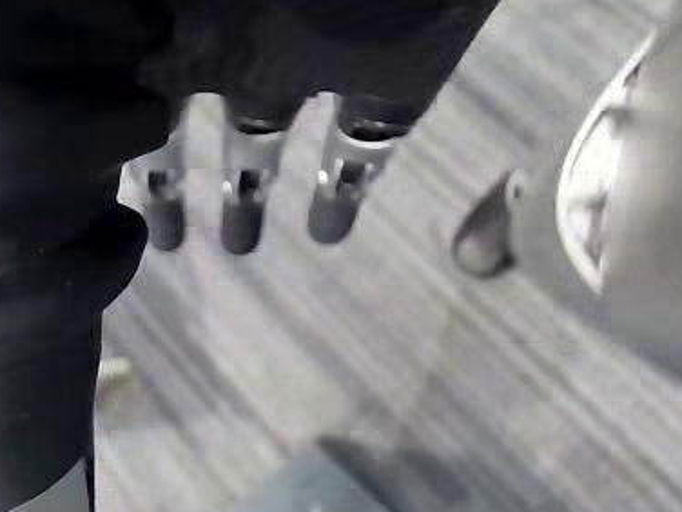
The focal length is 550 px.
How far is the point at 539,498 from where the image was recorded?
0.619m

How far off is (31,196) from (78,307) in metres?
0.014

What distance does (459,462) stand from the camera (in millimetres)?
636

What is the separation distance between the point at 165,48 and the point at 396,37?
3.3 centimetres

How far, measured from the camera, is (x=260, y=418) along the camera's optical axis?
693 millimetres

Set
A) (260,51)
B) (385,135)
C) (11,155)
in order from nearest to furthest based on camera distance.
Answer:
(11,155), (260,51), (385,135)

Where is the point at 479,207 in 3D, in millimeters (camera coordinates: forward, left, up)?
(610, -142, 49)

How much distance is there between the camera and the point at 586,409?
0.603m

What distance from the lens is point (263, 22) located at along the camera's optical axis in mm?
69

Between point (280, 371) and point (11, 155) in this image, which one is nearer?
point (11, 155)

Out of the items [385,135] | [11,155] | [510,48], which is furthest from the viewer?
[510,48]

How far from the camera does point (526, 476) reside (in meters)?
0.621

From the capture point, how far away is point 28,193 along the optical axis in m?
0.048

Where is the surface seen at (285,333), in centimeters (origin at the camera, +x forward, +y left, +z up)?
(67.6, 6.9, -9.8)

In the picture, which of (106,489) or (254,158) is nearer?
(254,158)

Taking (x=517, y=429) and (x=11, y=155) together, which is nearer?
(x=11, y=155)

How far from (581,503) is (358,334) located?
0.285 meters

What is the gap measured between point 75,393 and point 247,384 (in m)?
0.651

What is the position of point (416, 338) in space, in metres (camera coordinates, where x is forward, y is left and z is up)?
(0.639, -0.083, -0.095)

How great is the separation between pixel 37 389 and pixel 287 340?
62.4 centimetres

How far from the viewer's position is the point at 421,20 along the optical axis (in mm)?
77

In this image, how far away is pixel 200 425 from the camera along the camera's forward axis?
0.718 metres

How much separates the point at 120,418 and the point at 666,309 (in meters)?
0.744
